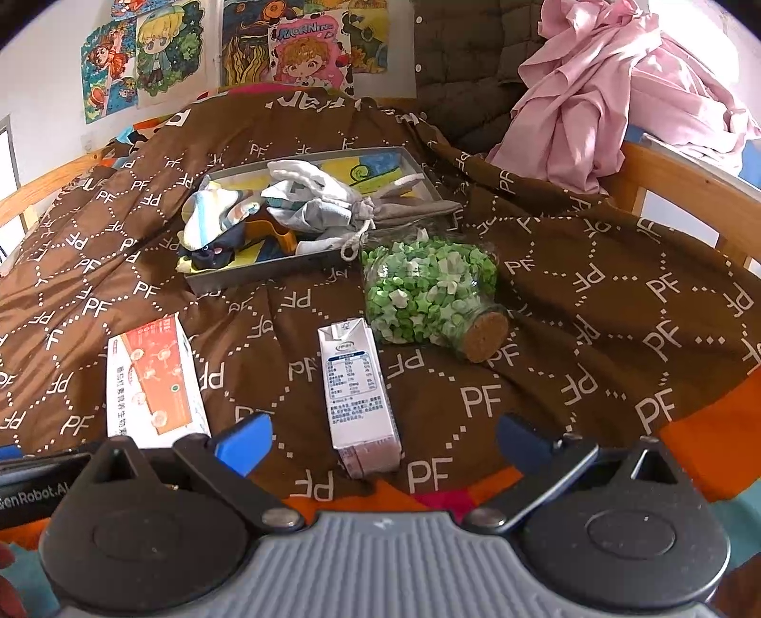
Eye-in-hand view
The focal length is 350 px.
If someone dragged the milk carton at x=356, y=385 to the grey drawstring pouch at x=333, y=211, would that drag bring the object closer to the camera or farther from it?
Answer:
farther
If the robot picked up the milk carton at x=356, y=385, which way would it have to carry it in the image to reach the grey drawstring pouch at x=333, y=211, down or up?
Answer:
up
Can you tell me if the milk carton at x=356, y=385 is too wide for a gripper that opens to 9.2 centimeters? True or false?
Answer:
false
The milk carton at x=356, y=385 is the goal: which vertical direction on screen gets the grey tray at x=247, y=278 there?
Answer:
down
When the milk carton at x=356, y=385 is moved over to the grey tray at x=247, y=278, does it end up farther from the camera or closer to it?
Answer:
farther
